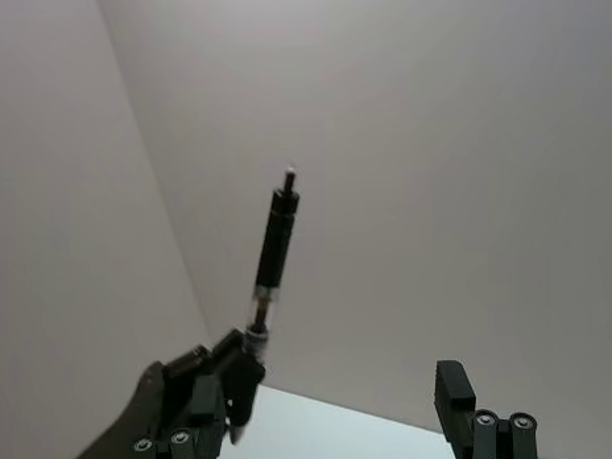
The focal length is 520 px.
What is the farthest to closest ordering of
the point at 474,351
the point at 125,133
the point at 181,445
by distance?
the point at 125,133 → the point at 474,351 → the point at 181,445

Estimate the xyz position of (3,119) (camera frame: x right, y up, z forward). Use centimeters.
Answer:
(-37.4, 13.6, 64.5)

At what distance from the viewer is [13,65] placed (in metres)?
0.651

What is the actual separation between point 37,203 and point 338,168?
15.54 inches

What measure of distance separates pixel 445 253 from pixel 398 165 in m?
0.112

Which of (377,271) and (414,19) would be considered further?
(377,271)

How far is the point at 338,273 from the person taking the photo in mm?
709

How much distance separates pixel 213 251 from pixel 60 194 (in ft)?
0.796

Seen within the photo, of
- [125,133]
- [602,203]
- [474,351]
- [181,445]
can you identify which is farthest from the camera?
[125,133]

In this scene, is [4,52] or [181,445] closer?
[181,445]

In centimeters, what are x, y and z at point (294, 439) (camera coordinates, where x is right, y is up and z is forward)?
(-1.6, -29.9, 73.4)

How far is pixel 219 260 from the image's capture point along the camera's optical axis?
0.842 metres

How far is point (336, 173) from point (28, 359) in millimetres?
470

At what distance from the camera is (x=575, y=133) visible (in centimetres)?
44.2

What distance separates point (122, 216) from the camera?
0.777 m

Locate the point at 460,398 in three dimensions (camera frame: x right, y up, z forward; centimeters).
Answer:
(4.5, -4.9, 14.9)

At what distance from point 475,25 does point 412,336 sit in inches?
14.91

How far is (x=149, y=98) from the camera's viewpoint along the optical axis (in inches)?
31.94

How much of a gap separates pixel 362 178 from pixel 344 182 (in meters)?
0.028

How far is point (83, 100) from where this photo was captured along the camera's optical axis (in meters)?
0.721

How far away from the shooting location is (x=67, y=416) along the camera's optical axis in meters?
0.718

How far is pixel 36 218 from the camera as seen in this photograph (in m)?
0.681

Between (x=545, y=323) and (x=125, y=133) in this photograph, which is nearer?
(x=545, y=323)
